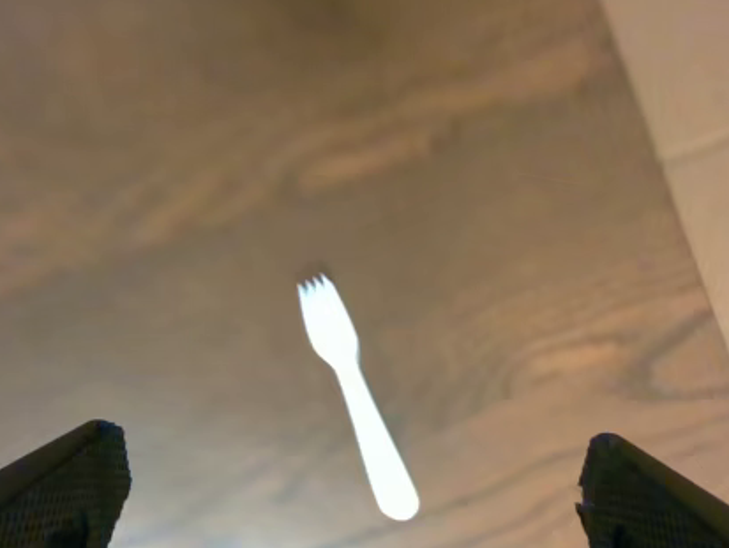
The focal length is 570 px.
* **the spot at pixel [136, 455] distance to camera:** 0.333 metres.
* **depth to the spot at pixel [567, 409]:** 0.405 metres.
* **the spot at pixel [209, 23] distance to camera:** 0.359 metres.
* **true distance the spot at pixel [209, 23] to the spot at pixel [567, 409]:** 0.353 metres.
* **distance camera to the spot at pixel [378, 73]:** 0.386 metres.
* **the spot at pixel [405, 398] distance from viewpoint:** 0.376 metres.
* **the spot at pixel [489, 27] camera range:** 0.408 metres.
